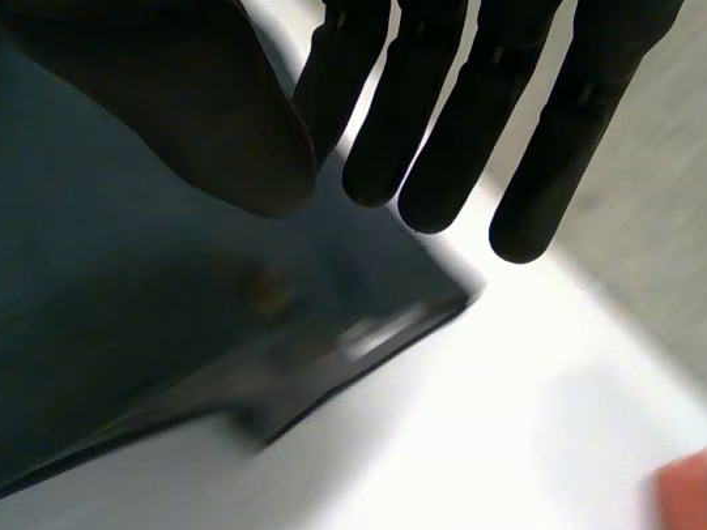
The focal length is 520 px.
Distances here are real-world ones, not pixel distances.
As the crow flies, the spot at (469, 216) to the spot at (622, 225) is 212 millimeters.
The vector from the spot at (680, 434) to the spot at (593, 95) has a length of 466 millimeters.
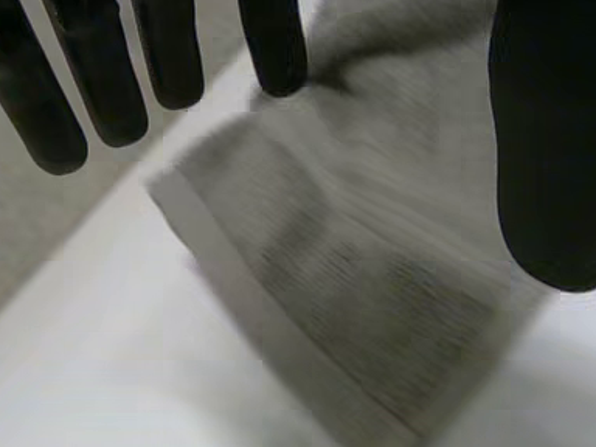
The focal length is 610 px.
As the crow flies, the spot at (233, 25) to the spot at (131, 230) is 324 millimeters.
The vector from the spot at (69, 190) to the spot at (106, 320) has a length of 280 millimeters.
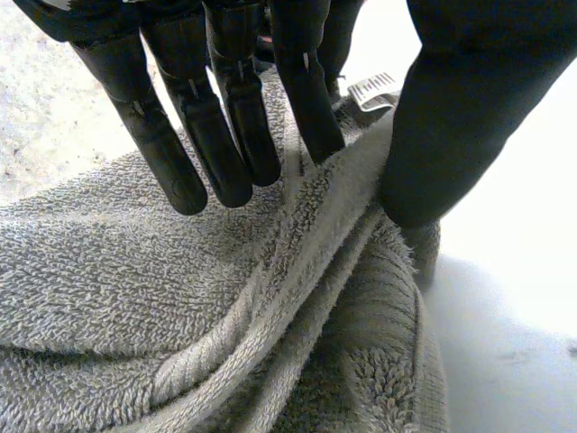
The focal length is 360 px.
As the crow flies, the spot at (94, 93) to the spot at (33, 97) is 96 millimeters.
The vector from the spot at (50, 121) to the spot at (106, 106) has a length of 101 millimeters.
